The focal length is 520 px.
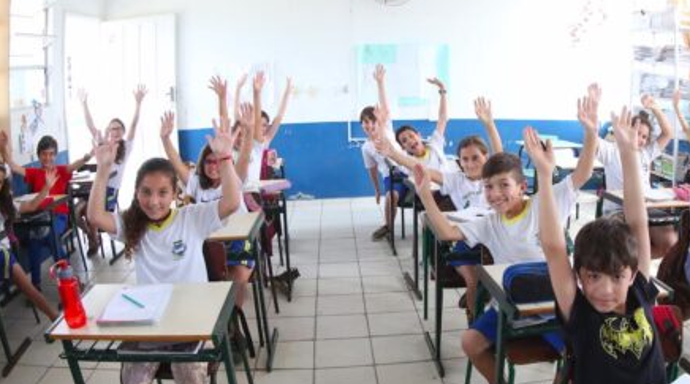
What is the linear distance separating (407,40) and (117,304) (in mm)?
5195

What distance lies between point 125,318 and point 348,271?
2.63 meters

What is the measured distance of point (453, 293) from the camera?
4076 mm

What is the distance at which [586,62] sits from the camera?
660 cm

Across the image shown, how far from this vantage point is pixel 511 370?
6.93ft

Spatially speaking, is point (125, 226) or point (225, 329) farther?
point (125, 226)

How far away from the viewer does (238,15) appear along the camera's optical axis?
6.66 meters

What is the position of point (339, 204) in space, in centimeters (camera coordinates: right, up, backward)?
(-1, -17, -677)

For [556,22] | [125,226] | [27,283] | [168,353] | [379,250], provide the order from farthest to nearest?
1. [556,22]
2. [379,250]
3. [27,283]
4. [125,226]
5. [168,353]

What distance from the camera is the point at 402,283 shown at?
165 inches

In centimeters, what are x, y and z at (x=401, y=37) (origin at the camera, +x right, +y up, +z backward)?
(75, 191, -656)

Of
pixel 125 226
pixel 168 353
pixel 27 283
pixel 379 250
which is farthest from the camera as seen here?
pixel 379 250

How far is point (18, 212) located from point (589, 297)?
13.6 ft

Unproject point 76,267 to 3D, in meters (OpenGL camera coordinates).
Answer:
(-2.28, -0.69, -5.19)

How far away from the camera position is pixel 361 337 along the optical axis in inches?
136

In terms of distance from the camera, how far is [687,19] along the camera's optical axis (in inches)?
208

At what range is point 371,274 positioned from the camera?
14.6 feet

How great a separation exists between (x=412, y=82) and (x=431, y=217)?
4.39 metres

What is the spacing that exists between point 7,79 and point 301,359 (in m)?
3.57

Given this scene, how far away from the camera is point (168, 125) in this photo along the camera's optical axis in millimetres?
3589

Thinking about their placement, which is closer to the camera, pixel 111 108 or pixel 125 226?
pixel 125 226

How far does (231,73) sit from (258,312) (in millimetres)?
4187

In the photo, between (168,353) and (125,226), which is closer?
(168,353)
